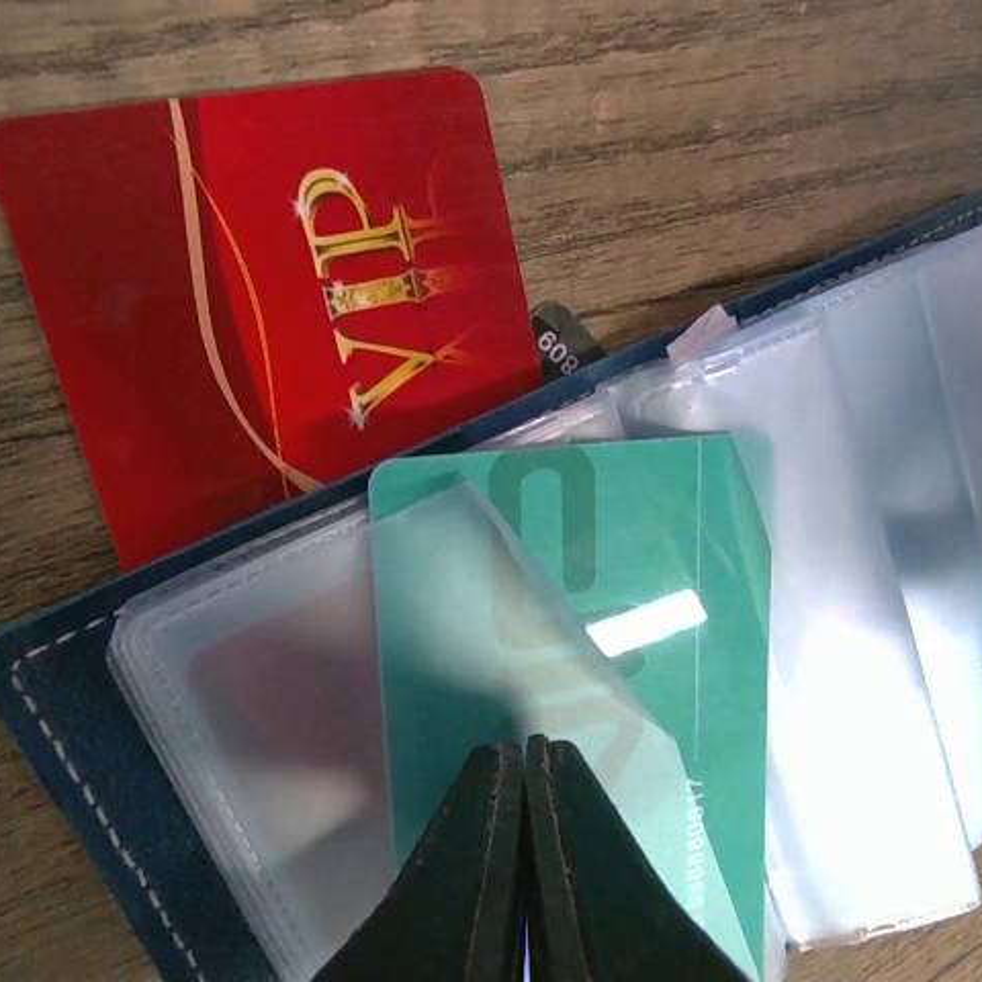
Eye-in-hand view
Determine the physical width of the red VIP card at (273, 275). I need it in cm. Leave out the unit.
5.4
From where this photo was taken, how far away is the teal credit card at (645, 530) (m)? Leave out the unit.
0.102
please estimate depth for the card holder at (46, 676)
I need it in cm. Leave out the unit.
8.4
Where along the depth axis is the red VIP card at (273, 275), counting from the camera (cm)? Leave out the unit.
9.1
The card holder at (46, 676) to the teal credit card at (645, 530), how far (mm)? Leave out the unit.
70
